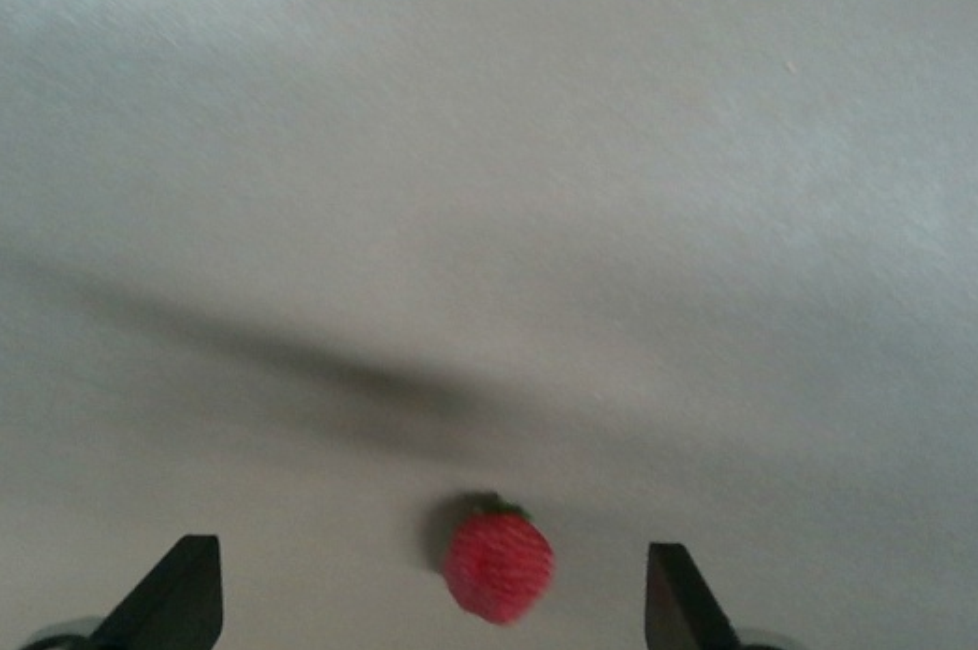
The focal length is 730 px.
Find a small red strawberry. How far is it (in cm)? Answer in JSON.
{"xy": [498, 570], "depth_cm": 20.6}
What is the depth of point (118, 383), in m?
0.213
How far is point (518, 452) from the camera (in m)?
0.219
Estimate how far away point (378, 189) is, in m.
0.201
